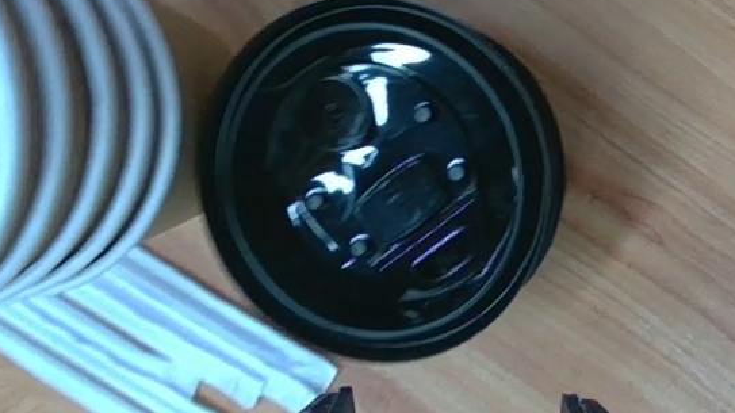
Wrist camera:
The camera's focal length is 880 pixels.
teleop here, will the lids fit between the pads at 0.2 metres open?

yes

